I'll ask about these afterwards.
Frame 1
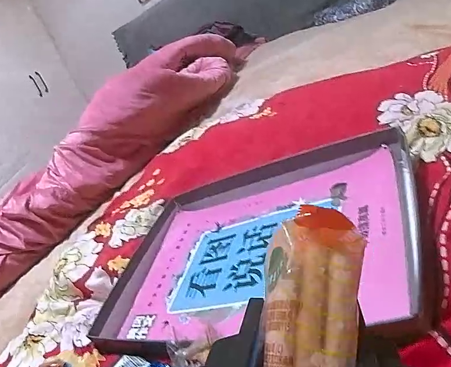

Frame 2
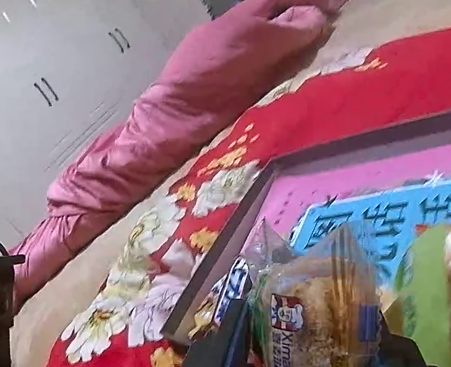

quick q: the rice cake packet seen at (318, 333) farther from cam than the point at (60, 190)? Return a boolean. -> false
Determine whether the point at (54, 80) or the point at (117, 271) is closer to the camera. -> the point at (117, 271)
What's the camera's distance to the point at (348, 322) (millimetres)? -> approx. 83 mm
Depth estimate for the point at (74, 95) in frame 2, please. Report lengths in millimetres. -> approx. 2438 mm
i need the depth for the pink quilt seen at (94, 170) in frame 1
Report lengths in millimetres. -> approx. 873 mm
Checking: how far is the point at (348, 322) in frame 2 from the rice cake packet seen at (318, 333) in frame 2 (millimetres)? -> approx. 8 mm
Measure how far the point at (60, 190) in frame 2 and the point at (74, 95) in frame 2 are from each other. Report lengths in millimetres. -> approx. 1820 mm
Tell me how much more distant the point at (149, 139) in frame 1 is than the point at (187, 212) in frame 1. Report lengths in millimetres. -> approx. 482 mm
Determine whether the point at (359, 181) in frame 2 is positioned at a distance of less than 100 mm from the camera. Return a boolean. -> false
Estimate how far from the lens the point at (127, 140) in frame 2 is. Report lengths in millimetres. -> approx. 854 mm
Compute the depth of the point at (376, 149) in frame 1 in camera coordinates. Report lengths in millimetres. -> approx. 340 mm
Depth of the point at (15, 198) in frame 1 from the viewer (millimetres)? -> approx. 851 mm
